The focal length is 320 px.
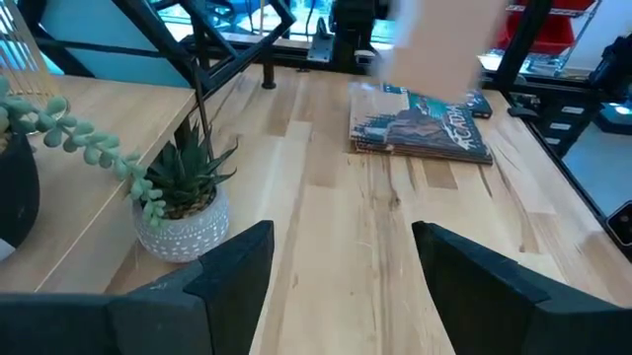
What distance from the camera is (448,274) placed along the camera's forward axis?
0.281ft

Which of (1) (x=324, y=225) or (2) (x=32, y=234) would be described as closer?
(2) (x=32, y=234)

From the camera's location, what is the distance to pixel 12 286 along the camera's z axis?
15.3cm

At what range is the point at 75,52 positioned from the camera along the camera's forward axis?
379mm

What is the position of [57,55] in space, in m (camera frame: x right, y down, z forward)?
(-0.317, -0.152, 0.383)

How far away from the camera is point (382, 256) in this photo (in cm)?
37.3

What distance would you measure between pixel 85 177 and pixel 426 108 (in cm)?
55.2

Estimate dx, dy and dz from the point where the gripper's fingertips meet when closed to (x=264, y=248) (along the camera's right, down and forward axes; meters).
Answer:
(-0.026, 0.000, -0.019)

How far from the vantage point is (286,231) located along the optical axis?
39.1 centimetres

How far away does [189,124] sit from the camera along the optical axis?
315 millimetres

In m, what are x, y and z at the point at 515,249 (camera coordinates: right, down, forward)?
(0.244, 0.086, 0.392)

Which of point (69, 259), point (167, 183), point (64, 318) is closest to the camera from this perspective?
point (64, 318)

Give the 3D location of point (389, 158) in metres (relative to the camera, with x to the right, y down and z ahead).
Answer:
(0.113, -0.036, 0.513)

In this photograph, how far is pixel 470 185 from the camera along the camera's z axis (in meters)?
0.477

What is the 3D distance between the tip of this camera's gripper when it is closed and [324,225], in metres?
0.295

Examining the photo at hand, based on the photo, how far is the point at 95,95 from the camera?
0.958ft

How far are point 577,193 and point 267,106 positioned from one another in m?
0.534

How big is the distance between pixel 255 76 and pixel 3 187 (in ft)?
1.988

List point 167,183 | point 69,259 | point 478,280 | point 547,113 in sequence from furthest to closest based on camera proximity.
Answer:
point 547,113 > point 167,183 > point 69,259 > point 478,280

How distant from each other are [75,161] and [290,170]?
28.6 cm

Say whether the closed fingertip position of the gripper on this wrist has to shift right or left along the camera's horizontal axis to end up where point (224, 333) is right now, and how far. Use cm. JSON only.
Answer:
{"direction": "left", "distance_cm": 3.0}

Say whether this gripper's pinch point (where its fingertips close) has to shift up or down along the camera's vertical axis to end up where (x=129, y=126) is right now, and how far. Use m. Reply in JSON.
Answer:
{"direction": "up", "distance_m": 0.063}

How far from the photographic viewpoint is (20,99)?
172 millimetres

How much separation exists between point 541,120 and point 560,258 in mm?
529

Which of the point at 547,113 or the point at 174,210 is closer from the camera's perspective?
the point at 174,210

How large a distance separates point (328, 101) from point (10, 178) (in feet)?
1.782

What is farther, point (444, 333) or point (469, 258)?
point (444, 333)
